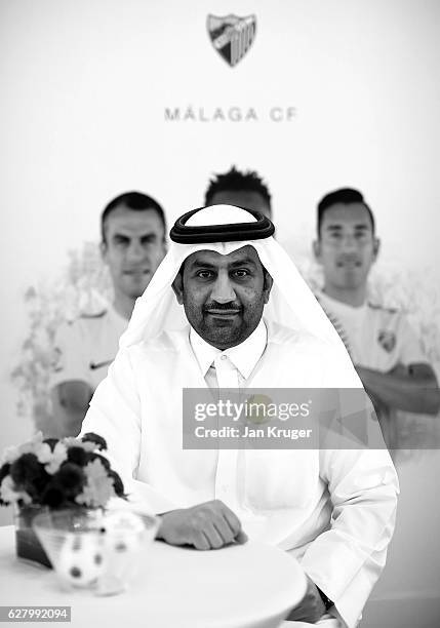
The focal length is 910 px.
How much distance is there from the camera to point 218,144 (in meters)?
5.16

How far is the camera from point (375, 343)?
5254 millimetres

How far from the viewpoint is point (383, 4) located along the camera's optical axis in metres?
5.25

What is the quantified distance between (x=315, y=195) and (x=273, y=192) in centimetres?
24

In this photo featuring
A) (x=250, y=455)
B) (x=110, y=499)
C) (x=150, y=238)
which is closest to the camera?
(x=110, y=499)

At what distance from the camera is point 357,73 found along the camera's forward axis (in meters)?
5.25

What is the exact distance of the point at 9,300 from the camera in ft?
16.6

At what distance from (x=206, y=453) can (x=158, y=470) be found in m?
0.19

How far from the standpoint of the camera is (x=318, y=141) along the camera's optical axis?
5223 millimetres

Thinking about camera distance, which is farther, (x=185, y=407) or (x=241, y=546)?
(x=185, y=407)

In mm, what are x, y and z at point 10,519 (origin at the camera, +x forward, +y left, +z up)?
(5035, 1158, -1138)

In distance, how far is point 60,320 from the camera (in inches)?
202

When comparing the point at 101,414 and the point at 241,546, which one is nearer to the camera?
the point at 241,546

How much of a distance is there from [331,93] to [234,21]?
2.26ft

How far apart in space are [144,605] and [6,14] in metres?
3.96

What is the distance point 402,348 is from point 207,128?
5.53 ft

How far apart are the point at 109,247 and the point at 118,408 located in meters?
1.83

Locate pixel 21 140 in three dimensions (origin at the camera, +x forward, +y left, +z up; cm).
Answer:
(504, 110, 96)

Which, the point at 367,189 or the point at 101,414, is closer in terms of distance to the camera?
the point at 101,414

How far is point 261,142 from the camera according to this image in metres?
5.19

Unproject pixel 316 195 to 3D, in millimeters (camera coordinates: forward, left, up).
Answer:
(5195, -551, 676)

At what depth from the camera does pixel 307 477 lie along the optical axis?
3340mm

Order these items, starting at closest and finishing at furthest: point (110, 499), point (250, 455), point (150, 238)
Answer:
1. point (110, 499)
2. point (250, 455)
3. point (150, 238)
